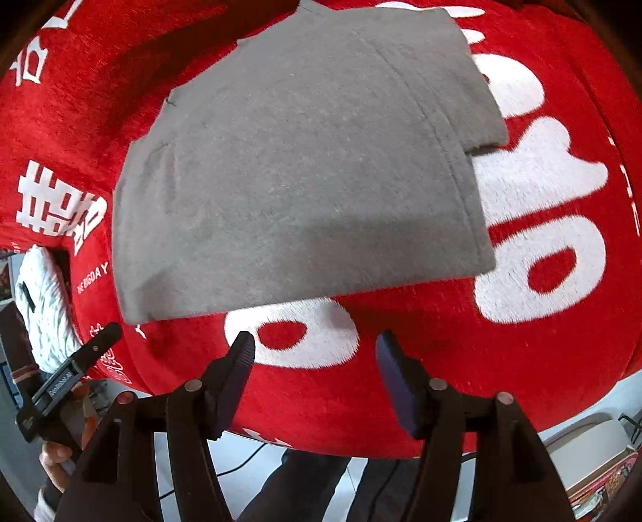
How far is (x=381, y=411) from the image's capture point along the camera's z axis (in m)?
0.158

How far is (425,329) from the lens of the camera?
0.137 meters

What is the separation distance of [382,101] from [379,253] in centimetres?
9.9

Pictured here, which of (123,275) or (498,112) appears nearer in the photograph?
(498,112)

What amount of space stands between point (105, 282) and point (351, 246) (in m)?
0.557

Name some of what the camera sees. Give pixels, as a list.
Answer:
- white cloth [43,304]

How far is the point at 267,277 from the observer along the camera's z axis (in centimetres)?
17.2

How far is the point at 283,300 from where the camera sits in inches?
6.69

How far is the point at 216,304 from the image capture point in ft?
0.635

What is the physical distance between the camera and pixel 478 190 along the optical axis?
0.114 metres

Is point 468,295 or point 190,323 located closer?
point 468,295

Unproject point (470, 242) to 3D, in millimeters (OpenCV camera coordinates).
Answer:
(86, -17, 120)

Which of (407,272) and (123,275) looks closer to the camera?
(407,272)

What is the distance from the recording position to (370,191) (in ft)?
0.451

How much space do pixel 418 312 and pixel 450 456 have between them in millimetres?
98

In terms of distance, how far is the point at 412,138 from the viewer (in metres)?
0.124

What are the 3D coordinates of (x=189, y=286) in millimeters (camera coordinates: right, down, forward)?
(-117, 13, 206)

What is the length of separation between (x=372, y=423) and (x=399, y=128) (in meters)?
0.205
